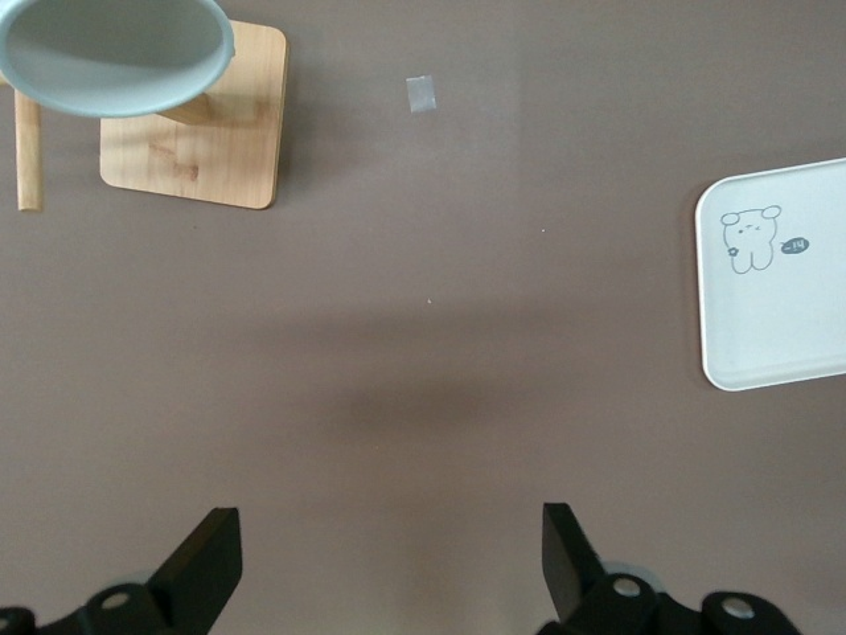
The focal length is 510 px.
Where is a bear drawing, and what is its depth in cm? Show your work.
Position in the image: (750, 230)
Endpoints: (750, 211), (760, 269)
Size in pixels = sqrt((760 - 750)^2 + (269 - 211)^2) = 59 px
Physical size: about 6.0 cm
Distance = focal length * physical size / size in pixels = 510 * 6.0 / 59 = 51.9 cm
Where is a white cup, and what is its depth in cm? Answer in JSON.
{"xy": [89, 58], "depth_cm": 24.5}
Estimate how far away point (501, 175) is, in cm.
49.1
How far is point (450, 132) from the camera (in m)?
0.482
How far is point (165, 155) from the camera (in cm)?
47.4
